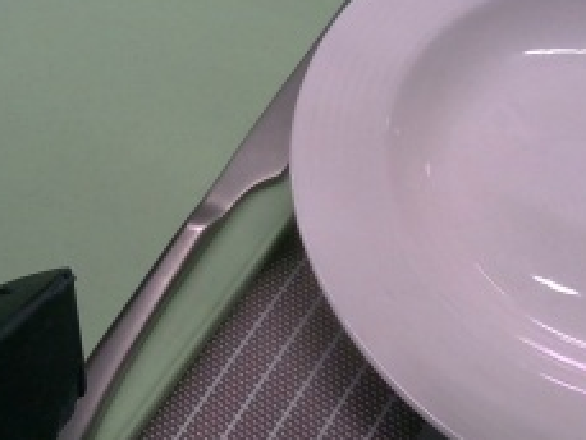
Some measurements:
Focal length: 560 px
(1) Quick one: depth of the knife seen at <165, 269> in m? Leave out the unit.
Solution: 0.199
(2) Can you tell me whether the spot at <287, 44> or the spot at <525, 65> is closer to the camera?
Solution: spot at <525, 65>
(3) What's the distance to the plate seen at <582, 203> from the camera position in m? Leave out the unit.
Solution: 0.184
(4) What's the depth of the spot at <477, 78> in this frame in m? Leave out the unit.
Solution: 0.207
